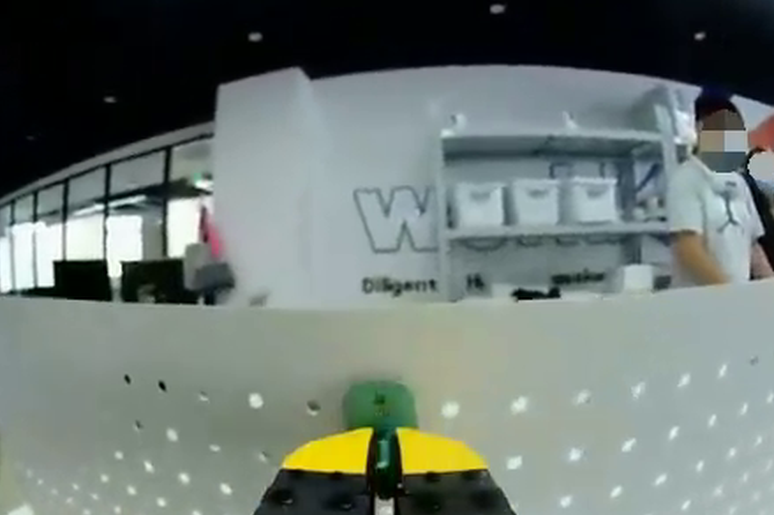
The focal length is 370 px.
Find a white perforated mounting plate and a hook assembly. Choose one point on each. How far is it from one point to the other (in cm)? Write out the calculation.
White perforated mounting plate: at (660, 420), depth: about 11.6 cm
Hook assembly: at (379, 404), depth: about 12.4 cm
Difference in the image plane: about 12.0 cm
Depth difference = 12.4 - 11.6 = 0.8 cm
Distance = sqrt(difference in the image plane^2 + depth difference^2) = sqrt(12.0^2 + 0.8^2) = 12.0 cm
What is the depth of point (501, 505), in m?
0.063
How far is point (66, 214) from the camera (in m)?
3.609
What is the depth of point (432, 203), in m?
2.614
